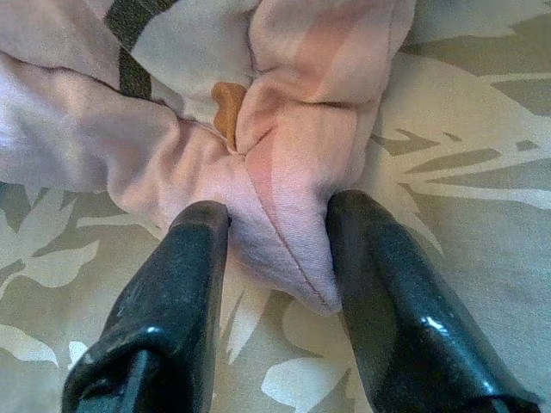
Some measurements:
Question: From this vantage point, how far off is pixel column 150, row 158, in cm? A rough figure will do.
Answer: Around 12 cm.

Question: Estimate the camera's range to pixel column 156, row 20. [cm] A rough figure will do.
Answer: Estimated at 9 cm.

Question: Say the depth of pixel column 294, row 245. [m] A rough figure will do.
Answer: It's about 0.09 m away.

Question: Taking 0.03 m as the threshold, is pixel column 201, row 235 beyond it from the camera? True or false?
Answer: True

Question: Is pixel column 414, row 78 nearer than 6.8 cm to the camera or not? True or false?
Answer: False

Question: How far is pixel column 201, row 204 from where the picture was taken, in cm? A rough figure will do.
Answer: 9 cm.

